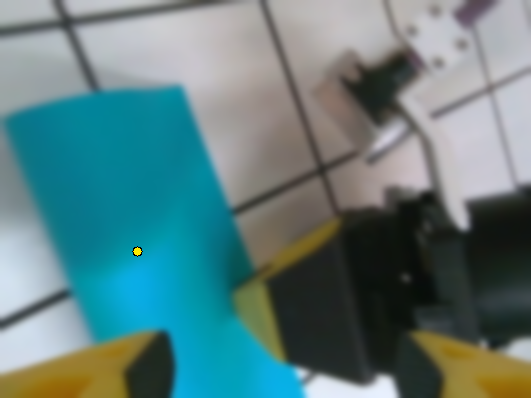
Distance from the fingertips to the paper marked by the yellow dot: 9 cm.
